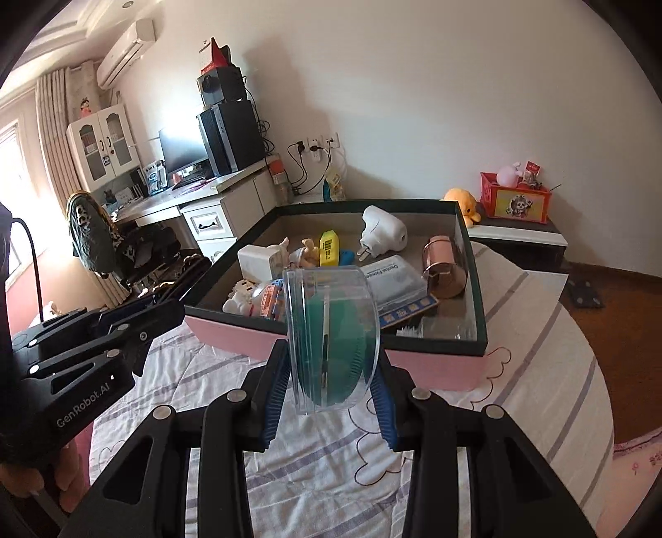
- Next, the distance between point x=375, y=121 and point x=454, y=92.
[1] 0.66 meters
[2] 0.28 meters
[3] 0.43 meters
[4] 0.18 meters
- [3]
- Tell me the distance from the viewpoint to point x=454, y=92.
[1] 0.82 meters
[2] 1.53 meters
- [1]
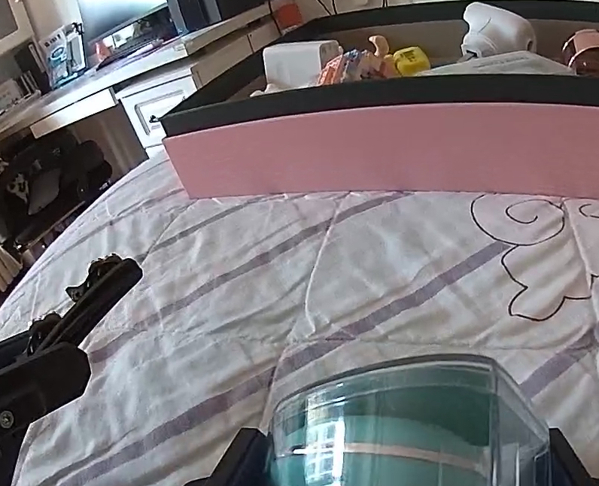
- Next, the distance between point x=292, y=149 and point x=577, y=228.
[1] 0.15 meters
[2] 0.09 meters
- [1]
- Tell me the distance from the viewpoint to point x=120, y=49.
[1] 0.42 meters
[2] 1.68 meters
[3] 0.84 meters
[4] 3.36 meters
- [2]
